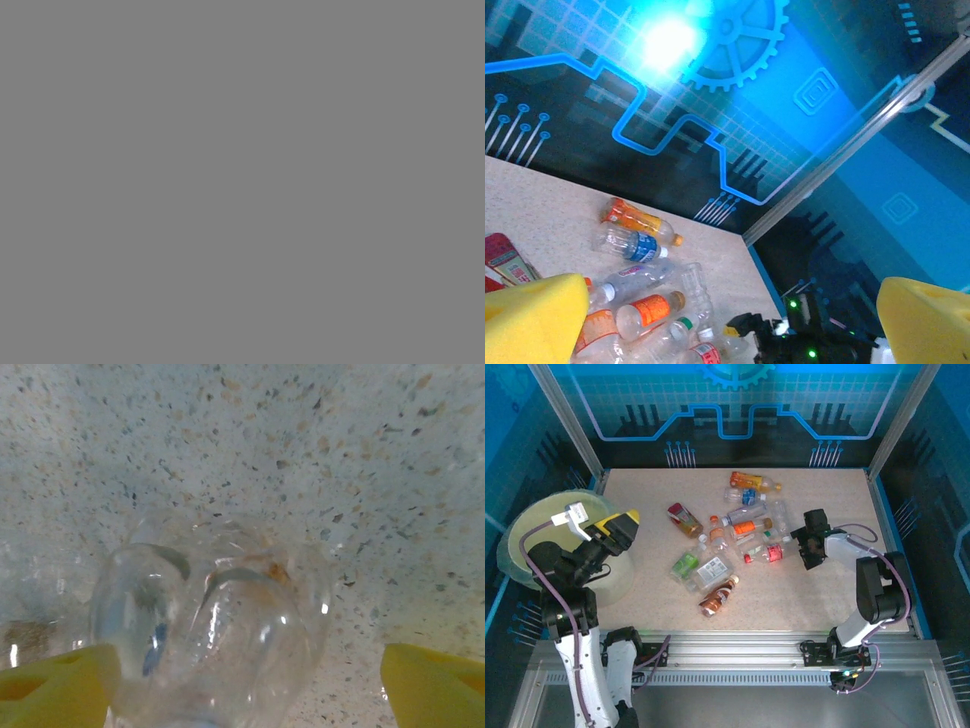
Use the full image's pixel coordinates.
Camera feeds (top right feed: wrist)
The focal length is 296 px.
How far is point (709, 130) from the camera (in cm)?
76.3
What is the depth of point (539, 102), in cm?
56.8
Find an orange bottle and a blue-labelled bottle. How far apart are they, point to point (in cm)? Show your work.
Orange bottle: pixel (636, 220), depth ~ 67.5 cm
Blue-labelled bottle: pixel (640, 246), depth ~ 61.9 cm
Difference across the image ~ 5.5 cm
Depth difference = 67.5 - 61.9 = 5.6 cm
Straight-line distance = sqrt(difference across the image**2 + depth difference**2) = sqrt(5.5**2 + 5.6**2) = 7.8 cm
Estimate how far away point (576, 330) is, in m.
0.090
